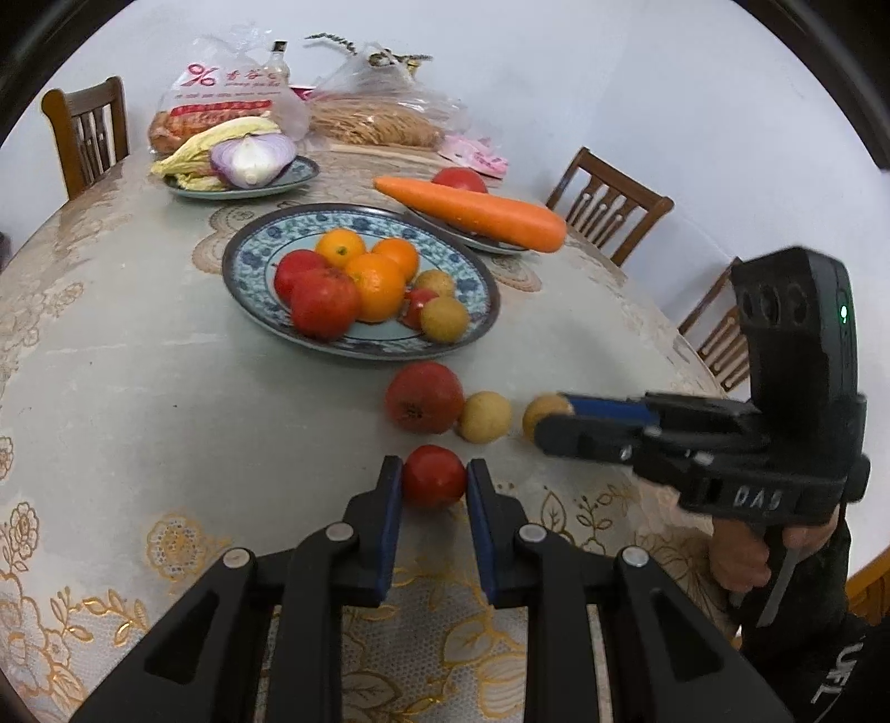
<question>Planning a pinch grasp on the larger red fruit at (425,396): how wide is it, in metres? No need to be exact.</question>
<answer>About 0.03 metres, judging by the image.</answer>
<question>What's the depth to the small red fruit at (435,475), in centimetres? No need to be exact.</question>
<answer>Around 11 centimetres.</answer>
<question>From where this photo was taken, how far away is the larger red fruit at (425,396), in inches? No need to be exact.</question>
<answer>It's 5 inches away.</answer>
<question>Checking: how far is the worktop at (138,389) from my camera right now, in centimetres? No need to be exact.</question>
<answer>It's 11 centimetres away.</answer>
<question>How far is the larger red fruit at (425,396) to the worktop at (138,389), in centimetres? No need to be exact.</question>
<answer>I'd say 13 centimetres.</answer>
